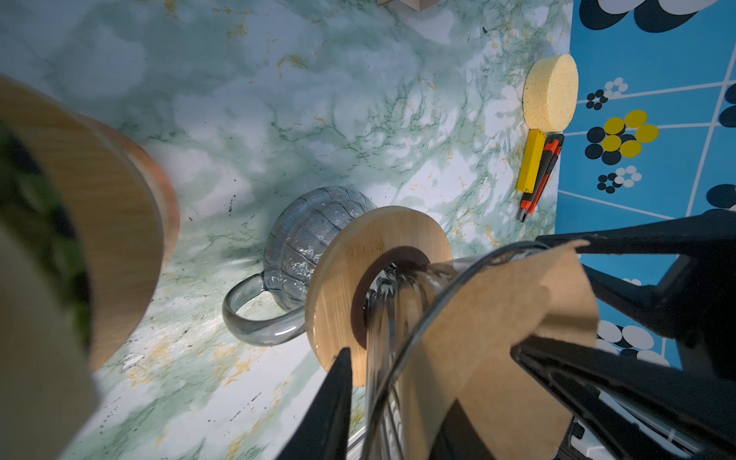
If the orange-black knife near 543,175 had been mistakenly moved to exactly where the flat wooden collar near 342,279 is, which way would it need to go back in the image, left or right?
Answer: Right.
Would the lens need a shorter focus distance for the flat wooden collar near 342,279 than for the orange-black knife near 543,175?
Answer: Yes.
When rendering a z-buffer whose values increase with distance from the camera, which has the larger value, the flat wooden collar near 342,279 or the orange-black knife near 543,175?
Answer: The orange-black knife.
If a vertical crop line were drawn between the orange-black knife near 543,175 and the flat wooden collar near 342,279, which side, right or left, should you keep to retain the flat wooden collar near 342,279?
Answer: Left.
